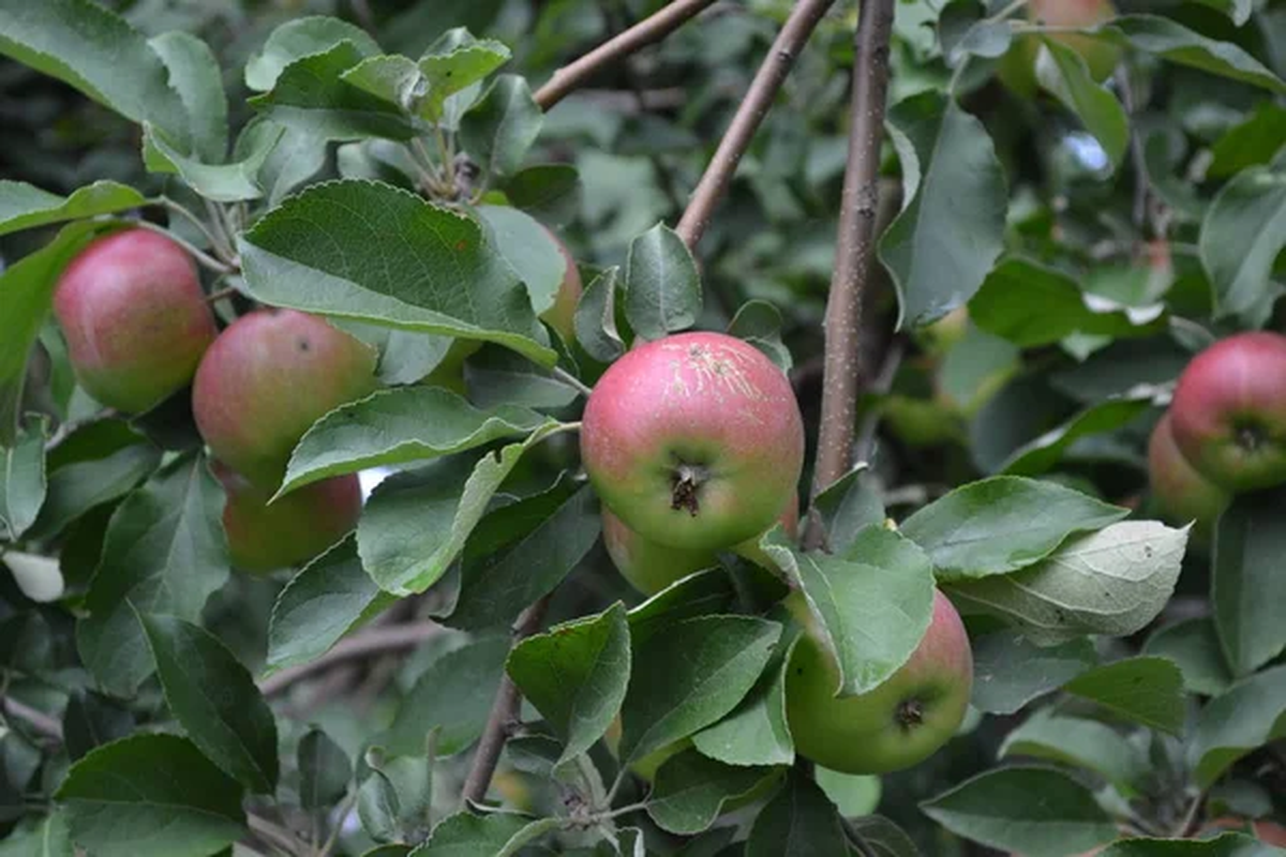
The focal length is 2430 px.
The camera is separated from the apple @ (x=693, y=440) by 71 centimeters.
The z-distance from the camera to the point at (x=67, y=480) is 93 centimeters.
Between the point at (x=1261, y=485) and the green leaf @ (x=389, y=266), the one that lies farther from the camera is the point at (x=1261, y=485).
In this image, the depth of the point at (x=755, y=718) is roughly 70 centimeters.
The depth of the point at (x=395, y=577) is 71 centimeters.
